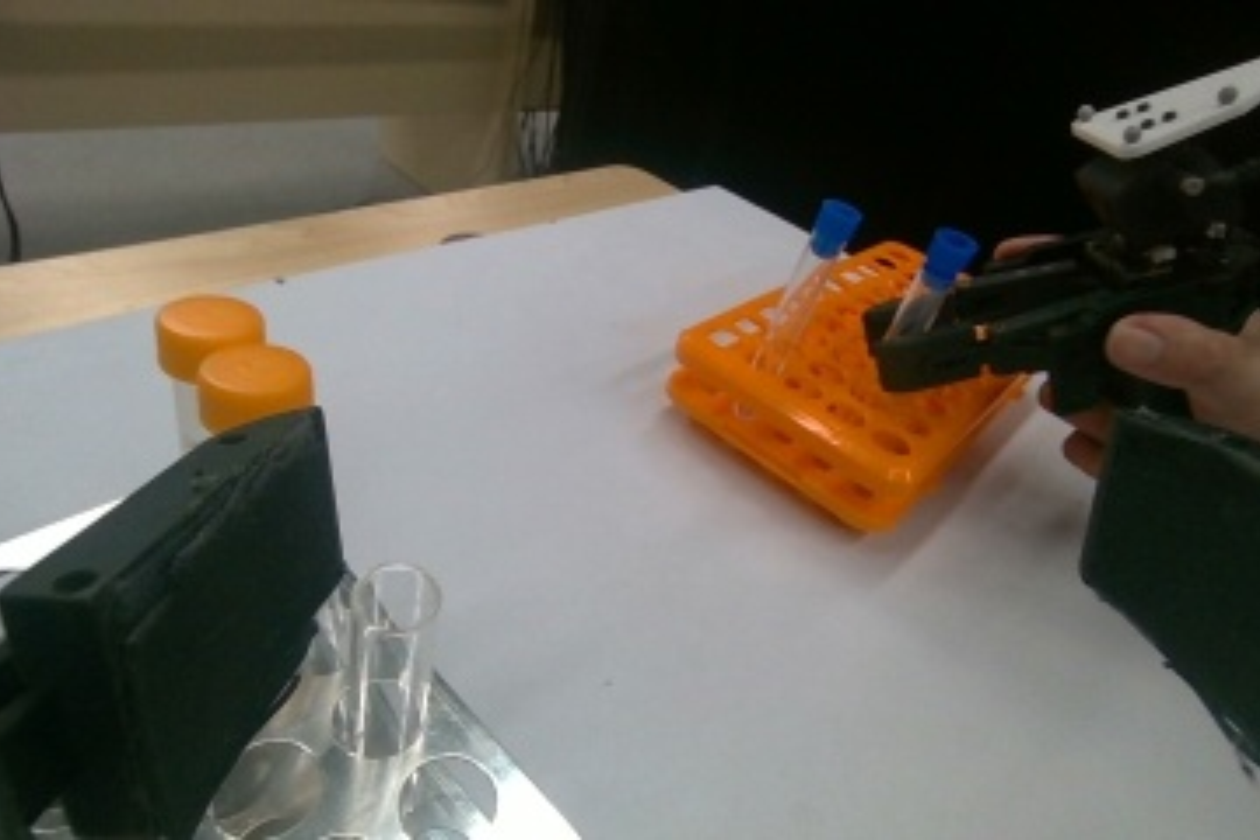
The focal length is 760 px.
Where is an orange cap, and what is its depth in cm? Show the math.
Pixel: (204, 323)
Opposite edges: (158, 355), (246, 304)
Span in the image = √((246 - 158)² + (355 - 304)²) = 102 px
Actual span ≈ 2.0 cm
Depth = focal length × actual span / span in the image = 760 × 2.0 / 102 = 14.9 cm
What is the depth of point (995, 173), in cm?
104.8
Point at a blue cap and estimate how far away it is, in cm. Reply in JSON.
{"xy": [838, 218], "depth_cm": 30.1}
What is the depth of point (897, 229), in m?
1.183
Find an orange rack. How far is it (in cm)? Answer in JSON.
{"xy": [862, 446], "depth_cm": 31.3}
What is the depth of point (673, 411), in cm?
38.9
